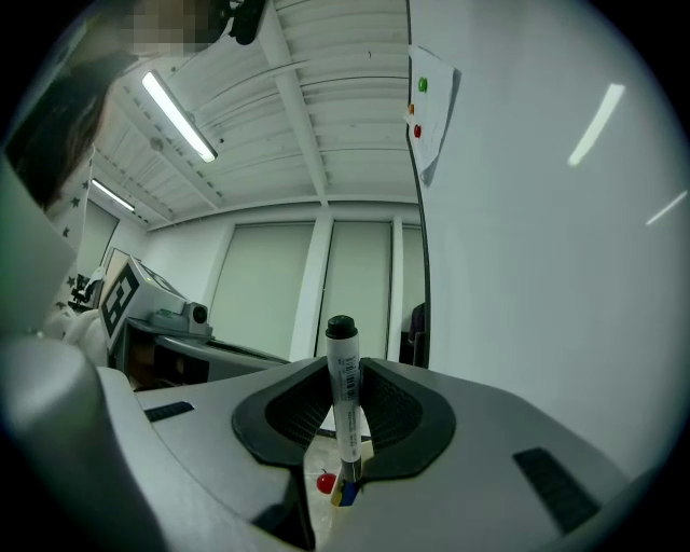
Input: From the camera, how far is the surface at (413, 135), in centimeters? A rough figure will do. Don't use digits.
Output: thirty-two centimetres
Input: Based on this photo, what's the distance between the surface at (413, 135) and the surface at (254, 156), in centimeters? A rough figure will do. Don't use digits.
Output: two hundred twenty-one centimetres
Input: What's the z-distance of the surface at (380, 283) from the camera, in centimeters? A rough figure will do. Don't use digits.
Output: one hundred eighty-nine centimetres
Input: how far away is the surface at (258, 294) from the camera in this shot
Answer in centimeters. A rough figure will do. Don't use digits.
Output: two hundred three centimetres
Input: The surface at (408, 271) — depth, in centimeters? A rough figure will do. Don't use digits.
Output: one hundred eighty-nine centimetres
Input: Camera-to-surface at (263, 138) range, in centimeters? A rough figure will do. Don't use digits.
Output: one hundred forty-three centimetres
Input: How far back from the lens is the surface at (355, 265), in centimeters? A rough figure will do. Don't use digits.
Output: two hundred centimetres
